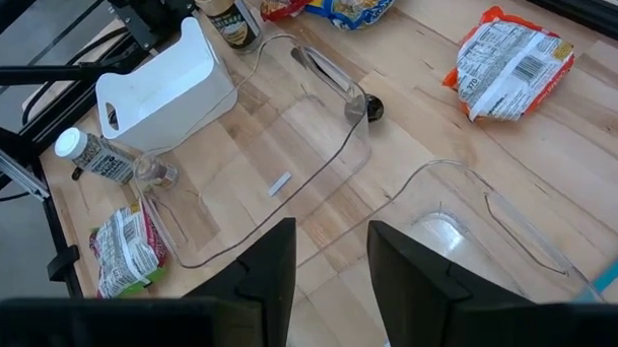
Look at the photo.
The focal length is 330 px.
<question>How far does the spot at (x=263, y=13) lie from the point of view of this shot, in centimeters? Roughly is fine. Just the number.</question>
<answer>53</answer>
<question>How far does the spot at (x=15, y=181) lie from the point of view of this shot, in centimeters? Roughly is fine. Just the number.</question>
<answer>58</answer>
<question>How far does the spot at (x=42, y=243) lie from the point of view of this shot, in centimeters? Roughly is fine. Just the number.</question>
<answer>55</answer>
<question>How far does the spot at (x=348, y=14) lie from the point of view of this shot, in centimeters? Roughly is fine. Just the number.</question>
<answer>46</answer>
<question>How far does the spot at (x=225, y=59) lie from the point of view of this shot, in centimeters? Roughly is fine. Just the number.</question>
<answer>56</answer>
<question>How far does the spot at (x=273, y=171) lie from the point of view of this shot, in centimeters? Roughly is fine. Just the number.</question>
<answer>45</answer>
